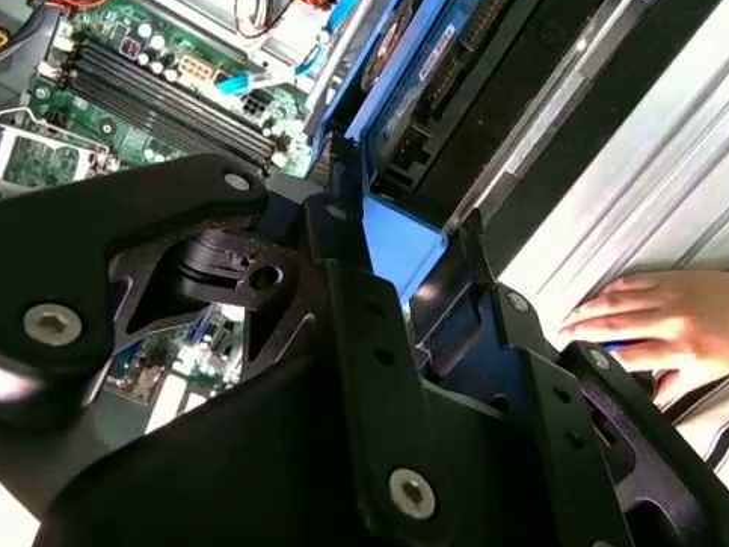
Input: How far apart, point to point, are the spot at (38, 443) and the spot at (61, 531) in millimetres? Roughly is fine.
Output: roughly 14 mm
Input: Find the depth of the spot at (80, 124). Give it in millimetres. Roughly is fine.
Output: roughly 376 mm
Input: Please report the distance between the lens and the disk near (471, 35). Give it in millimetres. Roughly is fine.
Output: roughly 131 mm
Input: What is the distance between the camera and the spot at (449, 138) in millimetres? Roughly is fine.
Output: roughly 140 mm
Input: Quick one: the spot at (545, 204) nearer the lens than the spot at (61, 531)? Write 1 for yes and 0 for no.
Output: 0
